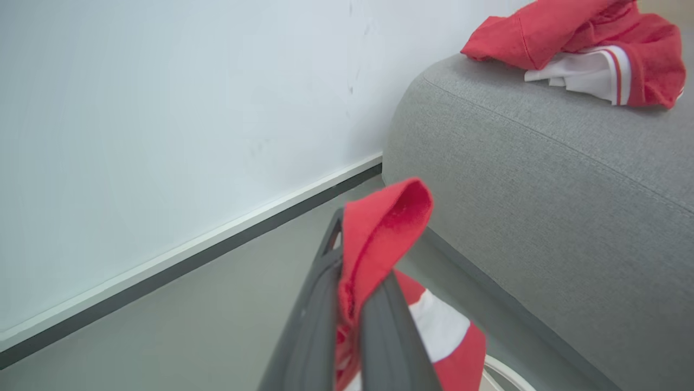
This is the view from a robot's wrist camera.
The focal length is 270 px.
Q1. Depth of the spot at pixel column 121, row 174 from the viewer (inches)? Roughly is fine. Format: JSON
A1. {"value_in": 14}

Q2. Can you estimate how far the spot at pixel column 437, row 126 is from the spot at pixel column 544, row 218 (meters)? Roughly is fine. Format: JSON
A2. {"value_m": 0.18}

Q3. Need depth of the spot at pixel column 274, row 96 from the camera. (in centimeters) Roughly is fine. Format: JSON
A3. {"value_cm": 42}

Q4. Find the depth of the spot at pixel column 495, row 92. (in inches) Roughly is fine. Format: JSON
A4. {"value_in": 14}

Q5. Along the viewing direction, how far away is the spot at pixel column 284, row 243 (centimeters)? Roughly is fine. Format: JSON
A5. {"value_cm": 56}

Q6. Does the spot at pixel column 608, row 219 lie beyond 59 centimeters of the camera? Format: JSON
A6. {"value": false}

